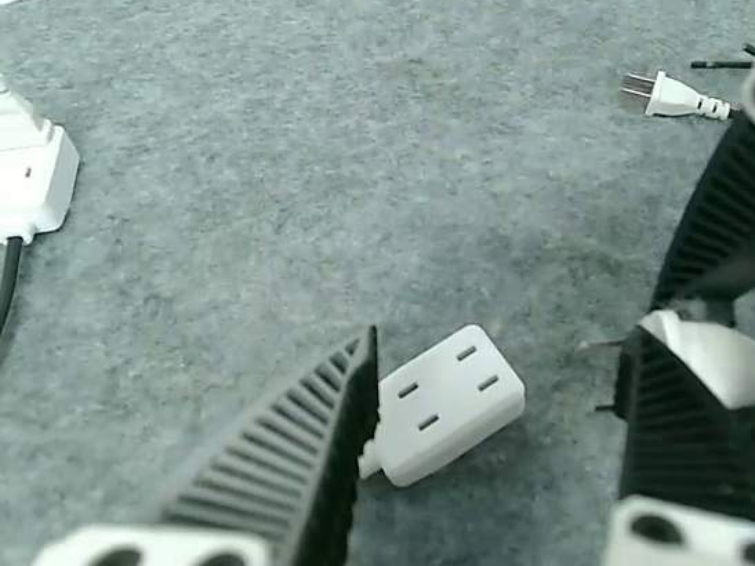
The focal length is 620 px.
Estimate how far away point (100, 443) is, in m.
0.185
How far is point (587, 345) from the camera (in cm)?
20.5
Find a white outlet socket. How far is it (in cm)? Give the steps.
Position in the image: (445, 403)
Edge pixels: (400, 368), (459, 456)
Size in the image = sqrt((459 - 400)^2 + (456 - 368)^2) = 106 px
True size ≈ 2.9 cm
Distance = focal length * true size / size in the image = 620 * 2.9 / 106 = 17.0 cm
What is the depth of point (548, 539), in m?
0.179
